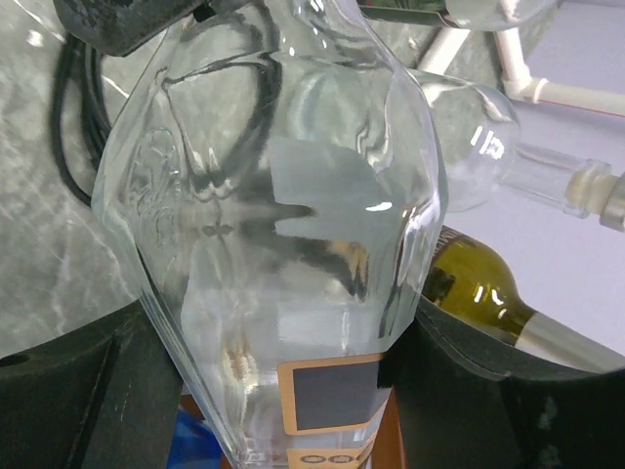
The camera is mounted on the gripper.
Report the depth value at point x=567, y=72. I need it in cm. ~56.8 cm
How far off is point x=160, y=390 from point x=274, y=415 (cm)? ~3.1 cm
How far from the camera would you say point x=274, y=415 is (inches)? ~4.5 in
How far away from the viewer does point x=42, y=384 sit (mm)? ~61 mm
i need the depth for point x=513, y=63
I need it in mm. ~532 mm
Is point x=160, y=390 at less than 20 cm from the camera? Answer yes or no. yes
